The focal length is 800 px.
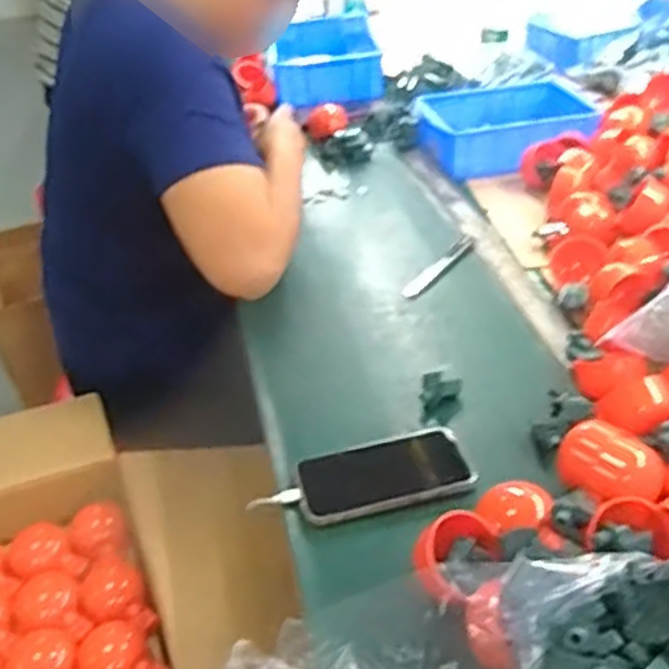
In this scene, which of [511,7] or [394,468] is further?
[511,7]

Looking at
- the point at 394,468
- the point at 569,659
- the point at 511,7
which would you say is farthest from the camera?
the point at 511,7

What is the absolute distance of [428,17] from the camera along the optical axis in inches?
80.59

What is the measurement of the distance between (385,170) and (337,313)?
1.294 feet

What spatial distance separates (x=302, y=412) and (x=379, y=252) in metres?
0.32

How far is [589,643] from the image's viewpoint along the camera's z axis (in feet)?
1.50

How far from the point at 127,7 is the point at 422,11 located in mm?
1353

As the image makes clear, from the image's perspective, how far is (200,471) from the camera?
82.3cm

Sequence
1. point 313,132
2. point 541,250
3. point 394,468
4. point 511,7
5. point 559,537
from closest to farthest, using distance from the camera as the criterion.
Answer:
1. point 559,537
2. point 394,468
3. point 541,250
4. point 313,132
5. point 511,7

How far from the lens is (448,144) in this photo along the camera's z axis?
1.19 metres

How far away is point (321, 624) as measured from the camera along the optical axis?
1.855 ft

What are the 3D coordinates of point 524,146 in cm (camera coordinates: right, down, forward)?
(27.3, -26.9, 114.9)

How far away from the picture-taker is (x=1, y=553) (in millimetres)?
832

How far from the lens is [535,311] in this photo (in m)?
0.89

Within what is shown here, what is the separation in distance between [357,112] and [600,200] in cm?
51.9

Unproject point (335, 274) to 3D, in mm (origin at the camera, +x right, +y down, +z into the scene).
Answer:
(2, -73, 974)

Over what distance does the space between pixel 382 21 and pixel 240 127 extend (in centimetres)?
132.5

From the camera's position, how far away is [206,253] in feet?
2.72

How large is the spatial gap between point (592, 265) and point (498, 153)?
1.061 feet

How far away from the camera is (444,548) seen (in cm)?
58.3

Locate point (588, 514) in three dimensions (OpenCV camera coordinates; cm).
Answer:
(18.4, 13.0, 58.7)

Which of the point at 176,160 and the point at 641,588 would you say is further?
the point at 176,160
